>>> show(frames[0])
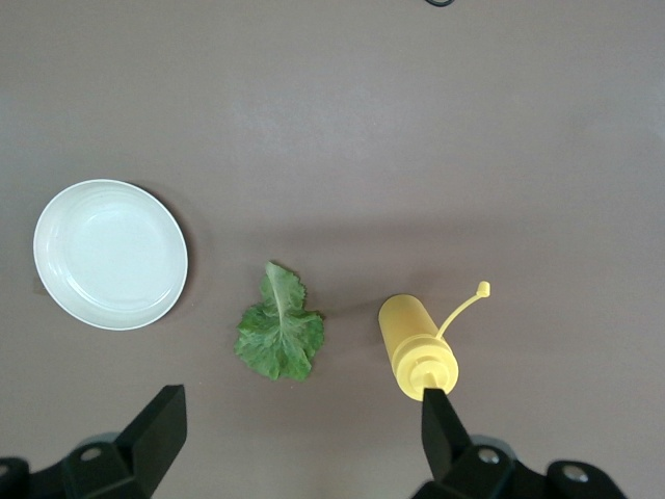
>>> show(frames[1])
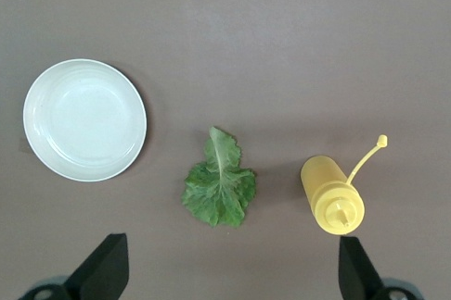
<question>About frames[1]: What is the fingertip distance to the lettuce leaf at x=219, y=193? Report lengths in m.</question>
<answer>It's 0.434 metres.</answer>
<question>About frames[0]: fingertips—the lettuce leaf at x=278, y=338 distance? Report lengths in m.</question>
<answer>About 0.388 metres.</answer>
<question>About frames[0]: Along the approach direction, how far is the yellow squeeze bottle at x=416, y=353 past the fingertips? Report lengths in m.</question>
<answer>Around 0.220 metres to go.</answer>
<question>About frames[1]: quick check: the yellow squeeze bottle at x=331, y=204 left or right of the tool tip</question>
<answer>Looks like right.</answer>
